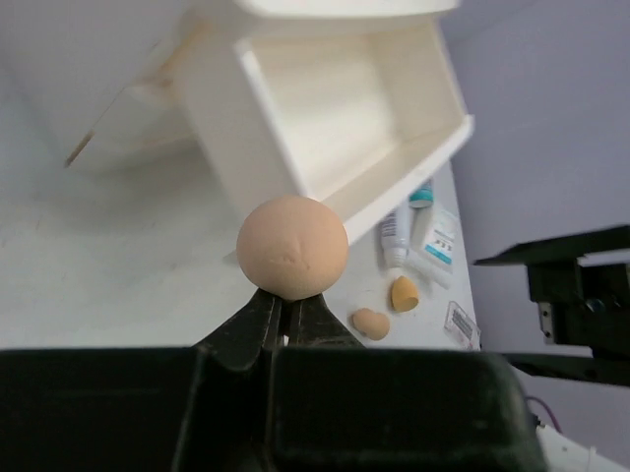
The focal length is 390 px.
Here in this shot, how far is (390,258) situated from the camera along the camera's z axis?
0.595 m

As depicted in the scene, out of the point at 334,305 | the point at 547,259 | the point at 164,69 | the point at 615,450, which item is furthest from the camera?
the point at 615,450

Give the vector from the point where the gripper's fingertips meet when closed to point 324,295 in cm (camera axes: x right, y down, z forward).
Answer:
(2.7, 5.7, 36.3)

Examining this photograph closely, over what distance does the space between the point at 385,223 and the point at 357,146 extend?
0.274m

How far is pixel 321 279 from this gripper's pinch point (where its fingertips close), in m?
0.037

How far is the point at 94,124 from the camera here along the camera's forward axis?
0.261 meters

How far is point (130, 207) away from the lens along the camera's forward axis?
36.0 cm

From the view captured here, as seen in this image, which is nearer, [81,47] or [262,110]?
[262,110]

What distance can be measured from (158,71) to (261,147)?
76 millimetres

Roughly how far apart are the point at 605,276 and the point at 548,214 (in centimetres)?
49.0

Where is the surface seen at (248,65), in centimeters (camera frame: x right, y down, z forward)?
(-2.8, -8.3, 18.3)

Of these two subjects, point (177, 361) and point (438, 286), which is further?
point (438, 286)

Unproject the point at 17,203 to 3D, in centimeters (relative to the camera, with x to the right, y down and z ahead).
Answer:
(-22.8, -2.9, 29.9)

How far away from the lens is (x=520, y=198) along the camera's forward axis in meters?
0.803

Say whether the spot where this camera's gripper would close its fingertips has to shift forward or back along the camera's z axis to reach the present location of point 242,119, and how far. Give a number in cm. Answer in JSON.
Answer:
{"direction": "forward", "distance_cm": 5.0}

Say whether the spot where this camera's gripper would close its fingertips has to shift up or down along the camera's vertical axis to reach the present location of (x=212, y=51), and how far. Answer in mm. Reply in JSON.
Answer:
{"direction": "up", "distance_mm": 110}

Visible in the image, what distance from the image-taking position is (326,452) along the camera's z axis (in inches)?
1.14

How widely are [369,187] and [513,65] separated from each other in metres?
0.739

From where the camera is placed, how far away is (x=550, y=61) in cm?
76.5

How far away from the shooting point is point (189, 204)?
402 mm

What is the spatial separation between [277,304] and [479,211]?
2.794 feet

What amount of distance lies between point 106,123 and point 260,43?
0.121m

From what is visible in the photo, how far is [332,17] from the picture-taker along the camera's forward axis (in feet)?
0.678

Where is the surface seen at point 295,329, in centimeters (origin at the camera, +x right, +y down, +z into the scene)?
(-0.3, 2.1, 9.1)

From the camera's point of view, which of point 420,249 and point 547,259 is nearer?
point 547,259

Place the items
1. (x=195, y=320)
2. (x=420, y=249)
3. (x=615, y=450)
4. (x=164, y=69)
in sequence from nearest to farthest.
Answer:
(x=164, y=69) < (x=195, y=320) < (x=420, y=249) < (x=615, y=450)

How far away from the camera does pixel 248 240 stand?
0.376 feet
